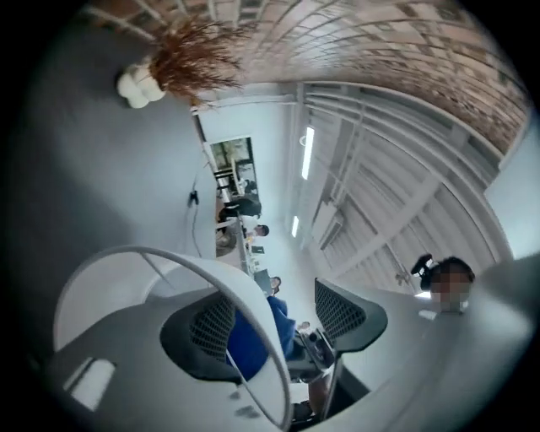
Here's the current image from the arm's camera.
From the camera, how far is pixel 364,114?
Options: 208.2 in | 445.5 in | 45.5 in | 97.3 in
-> 45.5 in
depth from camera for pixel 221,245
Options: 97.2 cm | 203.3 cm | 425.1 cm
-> 203.3 cm
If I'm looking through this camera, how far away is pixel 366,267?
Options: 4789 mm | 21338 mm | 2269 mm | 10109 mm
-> 2269 mm
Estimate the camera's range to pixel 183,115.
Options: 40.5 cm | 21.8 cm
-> 40.5 cm
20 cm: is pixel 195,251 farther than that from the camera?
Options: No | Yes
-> Yes
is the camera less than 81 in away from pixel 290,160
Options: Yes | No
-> No
